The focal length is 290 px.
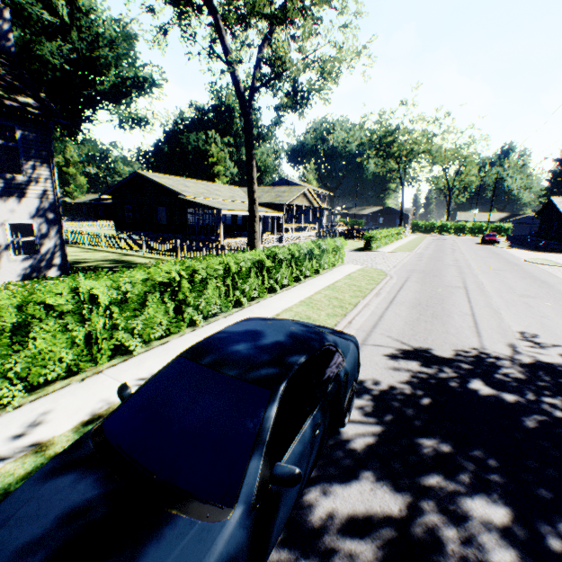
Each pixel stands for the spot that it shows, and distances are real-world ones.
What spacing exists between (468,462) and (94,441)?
4.49 meters

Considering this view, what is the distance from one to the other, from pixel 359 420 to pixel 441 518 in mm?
1606

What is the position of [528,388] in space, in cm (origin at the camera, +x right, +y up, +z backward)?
(487, -211, -564)

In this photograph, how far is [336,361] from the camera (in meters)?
3.95

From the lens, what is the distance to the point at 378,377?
5867mm

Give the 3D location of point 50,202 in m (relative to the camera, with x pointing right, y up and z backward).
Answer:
(-10.41, 3.54, -13.07)

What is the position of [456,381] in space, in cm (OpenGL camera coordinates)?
(354, -203, -578)

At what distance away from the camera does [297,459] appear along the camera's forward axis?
2652 mm

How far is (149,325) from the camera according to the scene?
647cm

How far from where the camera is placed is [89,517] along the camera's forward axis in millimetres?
1989

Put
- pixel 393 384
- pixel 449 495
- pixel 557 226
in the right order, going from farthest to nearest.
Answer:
pixel 557 226, pixel 393 384, pixel 449 495

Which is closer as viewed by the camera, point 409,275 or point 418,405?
point 418,405

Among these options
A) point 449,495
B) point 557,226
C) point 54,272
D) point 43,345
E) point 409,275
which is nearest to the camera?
point 449,495

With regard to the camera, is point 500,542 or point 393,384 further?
point 393,384

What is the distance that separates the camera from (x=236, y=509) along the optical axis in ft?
6.69

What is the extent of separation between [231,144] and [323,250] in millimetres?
57668

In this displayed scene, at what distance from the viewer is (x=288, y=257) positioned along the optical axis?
1175 centimetres

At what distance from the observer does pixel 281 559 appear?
269cm

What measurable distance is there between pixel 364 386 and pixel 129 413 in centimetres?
421

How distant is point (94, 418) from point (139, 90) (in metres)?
54.5

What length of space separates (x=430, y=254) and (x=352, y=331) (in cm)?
2351

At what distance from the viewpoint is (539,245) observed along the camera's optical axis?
42.3m
